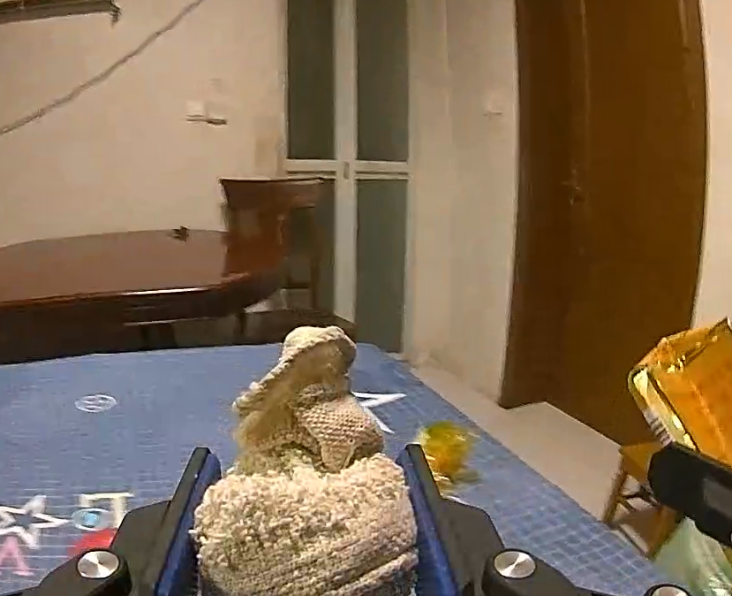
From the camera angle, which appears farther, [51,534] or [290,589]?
[51,534]

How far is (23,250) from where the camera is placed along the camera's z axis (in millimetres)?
1603

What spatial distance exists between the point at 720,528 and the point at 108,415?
554 mm

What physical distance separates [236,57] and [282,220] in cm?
73.5

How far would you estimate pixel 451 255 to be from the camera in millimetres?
2571

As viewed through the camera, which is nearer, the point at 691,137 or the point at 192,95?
the point at 691,137

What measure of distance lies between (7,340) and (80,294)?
0.624 feet

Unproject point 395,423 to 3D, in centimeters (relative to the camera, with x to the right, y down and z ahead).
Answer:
(3.1, 12.8, 54.6)

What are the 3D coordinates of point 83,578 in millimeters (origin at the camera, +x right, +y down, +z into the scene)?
(-41, 41, 64)

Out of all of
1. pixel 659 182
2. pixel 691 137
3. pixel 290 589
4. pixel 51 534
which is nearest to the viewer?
pixel 290 589

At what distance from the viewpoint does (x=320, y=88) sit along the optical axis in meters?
2.294

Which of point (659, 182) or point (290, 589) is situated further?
point (659, 182)

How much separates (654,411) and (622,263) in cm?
189.5

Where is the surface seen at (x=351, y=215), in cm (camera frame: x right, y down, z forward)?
(-6.2, -38.3, 249.2)

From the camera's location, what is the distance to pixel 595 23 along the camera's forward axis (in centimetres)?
176.9

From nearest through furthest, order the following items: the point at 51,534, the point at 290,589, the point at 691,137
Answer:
the point at 290,589, the point at 51,534, the point at 691,137

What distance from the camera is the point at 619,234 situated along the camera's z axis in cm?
182.9

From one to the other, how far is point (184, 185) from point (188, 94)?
1.265ft

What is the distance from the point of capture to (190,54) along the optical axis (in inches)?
78.46

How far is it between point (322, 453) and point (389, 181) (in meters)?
2.487

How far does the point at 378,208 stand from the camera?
2.533 metres

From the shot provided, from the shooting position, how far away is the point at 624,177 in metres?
1.777

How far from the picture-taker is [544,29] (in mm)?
1920
